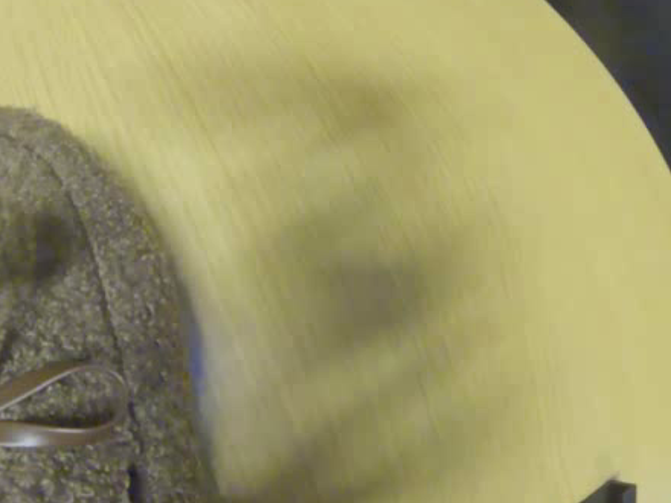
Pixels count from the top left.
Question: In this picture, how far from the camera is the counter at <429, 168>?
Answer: about 0.220 m

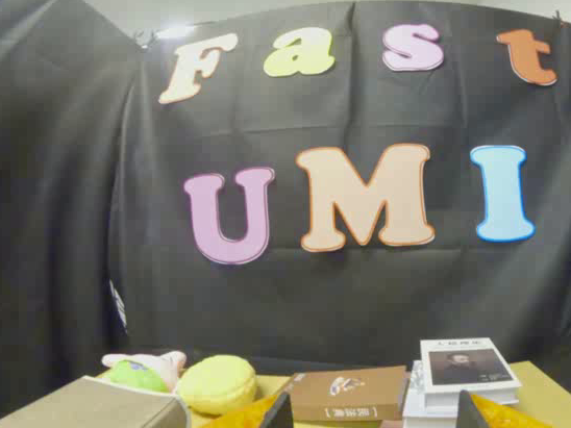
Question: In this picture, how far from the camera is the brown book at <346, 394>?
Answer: about 0.537 m

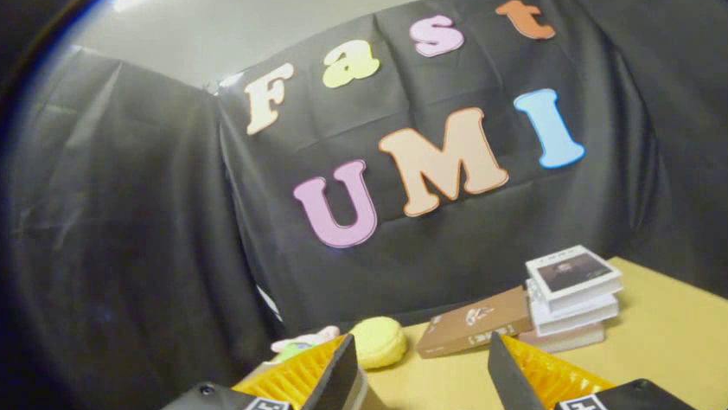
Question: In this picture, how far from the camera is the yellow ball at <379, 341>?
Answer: about 0.567 m

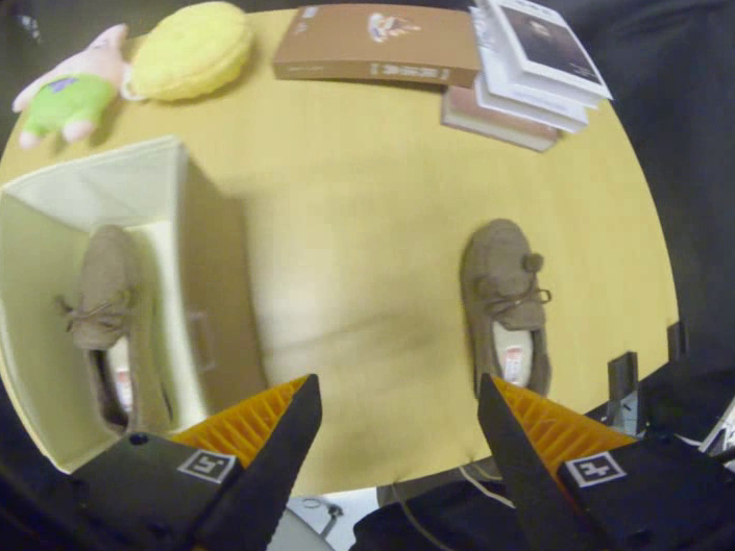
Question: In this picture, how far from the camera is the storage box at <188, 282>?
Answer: about 0.189 m

